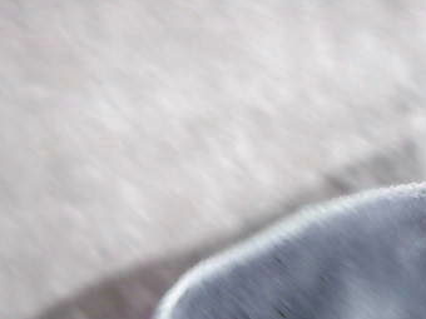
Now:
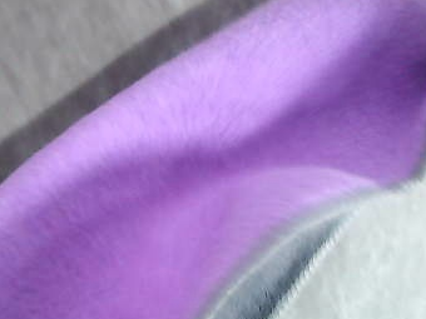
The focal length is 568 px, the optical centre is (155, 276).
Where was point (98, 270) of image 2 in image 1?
out of view
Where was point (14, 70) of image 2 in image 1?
out of view
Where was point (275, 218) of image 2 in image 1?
out of view
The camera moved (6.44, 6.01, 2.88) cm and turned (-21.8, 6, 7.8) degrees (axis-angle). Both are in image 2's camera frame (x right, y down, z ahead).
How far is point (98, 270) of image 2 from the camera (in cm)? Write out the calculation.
Same point in image 1: out of view, so can't triangulate
Depth by eye ≈ 17.7 cm
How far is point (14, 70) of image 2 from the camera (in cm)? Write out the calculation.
Same point in image 1: out of view, so can't triangulate
Depth by eye ≈ 16.5 cm
